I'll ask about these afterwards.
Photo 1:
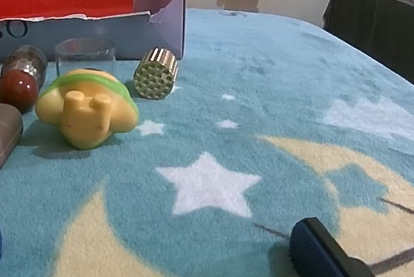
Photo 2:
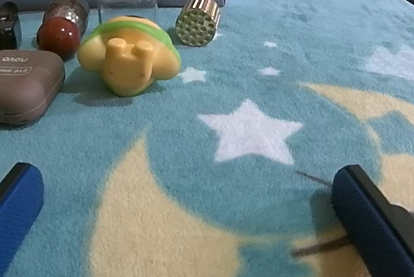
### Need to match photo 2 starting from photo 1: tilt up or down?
Down

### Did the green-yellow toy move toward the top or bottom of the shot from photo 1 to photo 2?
Top

